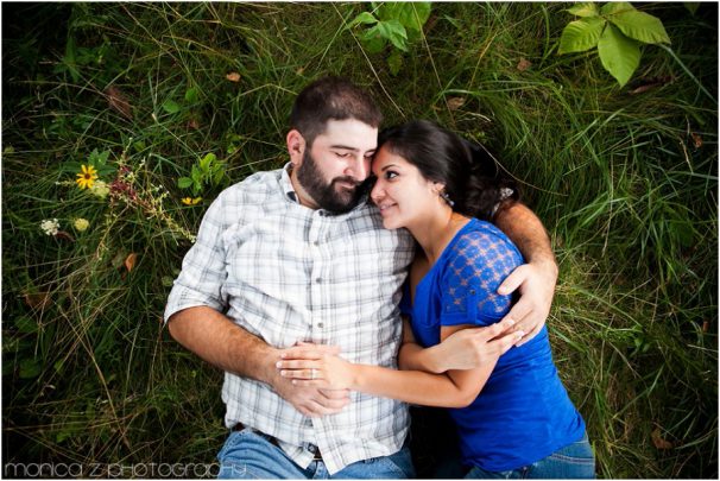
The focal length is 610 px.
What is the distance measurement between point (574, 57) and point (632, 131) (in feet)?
1.38

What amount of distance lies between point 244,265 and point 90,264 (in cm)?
94

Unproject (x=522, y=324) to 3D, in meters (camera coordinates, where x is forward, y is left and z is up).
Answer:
(2.08, -0.56, -0.29)

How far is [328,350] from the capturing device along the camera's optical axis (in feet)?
7.35

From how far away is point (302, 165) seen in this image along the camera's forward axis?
2.36 meters

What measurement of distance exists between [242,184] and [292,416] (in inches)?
37.0

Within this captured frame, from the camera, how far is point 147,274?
9.34ft

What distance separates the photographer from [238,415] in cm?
238

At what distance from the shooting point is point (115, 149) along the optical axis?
2.90 metres

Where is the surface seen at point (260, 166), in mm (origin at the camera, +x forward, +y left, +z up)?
(2891, 473, 352)

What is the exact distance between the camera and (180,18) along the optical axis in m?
2.87

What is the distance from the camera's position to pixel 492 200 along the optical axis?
2484 millimetres

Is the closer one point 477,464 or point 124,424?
point 477,464

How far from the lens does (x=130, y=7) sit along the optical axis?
2.91 metres

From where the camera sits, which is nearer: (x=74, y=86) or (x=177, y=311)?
(x=177, y=311)

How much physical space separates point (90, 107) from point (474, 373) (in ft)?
7.13

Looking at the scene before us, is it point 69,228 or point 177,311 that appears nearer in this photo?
point 177,311

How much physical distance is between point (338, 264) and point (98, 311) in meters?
1.24

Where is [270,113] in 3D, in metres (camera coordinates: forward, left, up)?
(2.86, 0.42, 0.60)

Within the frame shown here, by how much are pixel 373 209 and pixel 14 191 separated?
5.70 feet

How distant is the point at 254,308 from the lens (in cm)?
236
